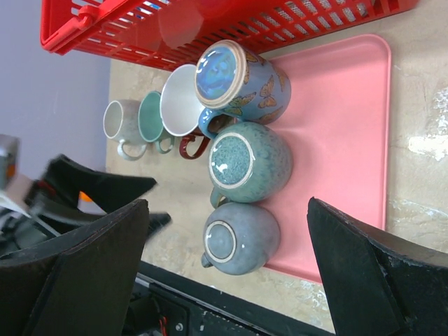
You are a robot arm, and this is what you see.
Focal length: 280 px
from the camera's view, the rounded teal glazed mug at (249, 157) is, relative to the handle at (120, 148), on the right.
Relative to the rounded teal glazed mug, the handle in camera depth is farther.
